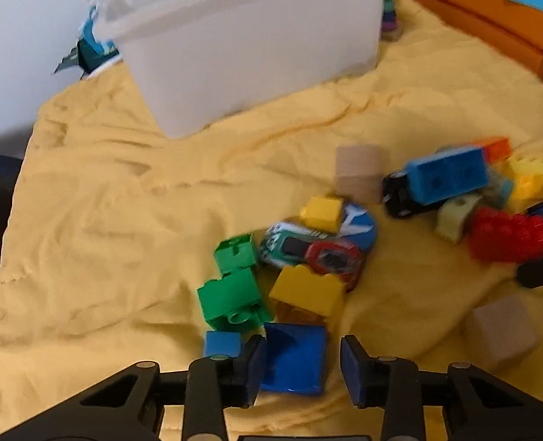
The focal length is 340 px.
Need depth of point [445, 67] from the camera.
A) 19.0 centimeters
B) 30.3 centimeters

B

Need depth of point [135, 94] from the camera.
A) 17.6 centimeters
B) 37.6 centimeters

B

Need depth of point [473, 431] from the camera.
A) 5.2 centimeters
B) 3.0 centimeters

A

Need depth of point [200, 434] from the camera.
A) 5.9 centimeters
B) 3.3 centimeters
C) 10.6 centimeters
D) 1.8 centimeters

A

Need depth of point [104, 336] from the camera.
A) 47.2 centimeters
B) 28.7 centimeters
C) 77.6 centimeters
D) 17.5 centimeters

D

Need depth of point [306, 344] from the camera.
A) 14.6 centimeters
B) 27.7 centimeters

A

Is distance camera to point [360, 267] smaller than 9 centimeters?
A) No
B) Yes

A

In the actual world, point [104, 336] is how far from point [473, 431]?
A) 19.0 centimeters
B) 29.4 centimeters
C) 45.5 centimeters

A

